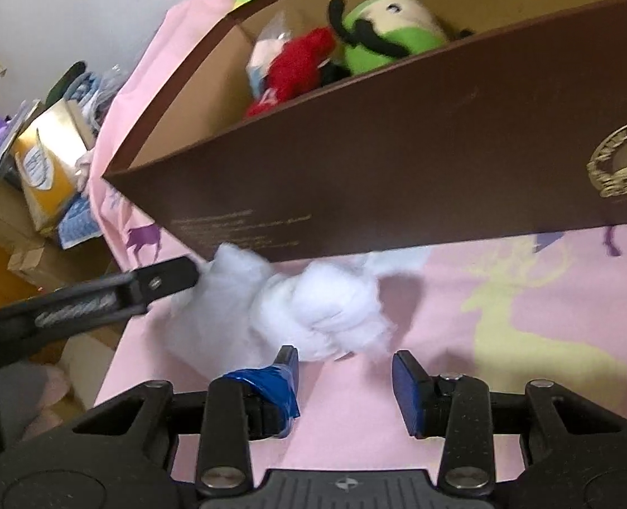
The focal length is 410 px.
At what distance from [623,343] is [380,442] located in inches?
4.32

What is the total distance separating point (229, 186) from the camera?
0.19 m

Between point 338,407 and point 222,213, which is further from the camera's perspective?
point 222,213

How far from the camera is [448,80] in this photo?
0.11m

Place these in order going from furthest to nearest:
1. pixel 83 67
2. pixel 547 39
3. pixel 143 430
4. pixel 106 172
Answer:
pixel 83 67 → pixel 106 172 → pixel 547 39 → pixel 143 430

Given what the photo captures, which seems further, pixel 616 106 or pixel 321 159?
pixel 321 159

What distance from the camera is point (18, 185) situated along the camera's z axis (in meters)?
0.82

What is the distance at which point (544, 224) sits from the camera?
0.546 ft

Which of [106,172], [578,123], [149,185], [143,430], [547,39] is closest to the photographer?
[143,430]

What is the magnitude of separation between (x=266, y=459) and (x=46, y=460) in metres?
0.15

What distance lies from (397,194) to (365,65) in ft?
0.38

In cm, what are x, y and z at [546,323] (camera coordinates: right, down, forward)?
(9.7, 2.9, 15.3)

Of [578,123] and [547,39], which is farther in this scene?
[578,123]

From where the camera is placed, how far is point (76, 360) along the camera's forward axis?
6.503 feet

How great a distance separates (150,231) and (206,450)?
0.52 m

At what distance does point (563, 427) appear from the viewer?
0.06 metres

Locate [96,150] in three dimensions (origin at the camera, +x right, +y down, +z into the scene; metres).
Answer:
(-0.393, -0.185, 0.659)

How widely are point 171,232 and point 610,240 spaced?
0.25 meters

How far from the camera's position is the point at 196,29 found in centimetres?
71.3

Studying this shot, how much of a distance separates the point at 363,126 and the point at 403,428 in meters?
0.12

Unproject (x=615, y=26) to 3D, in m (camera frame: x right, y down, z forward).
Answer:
(0.083, -0.065, 0.080)

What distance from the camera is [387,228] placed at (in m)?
0.20

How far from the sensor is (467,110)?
121 millimetres
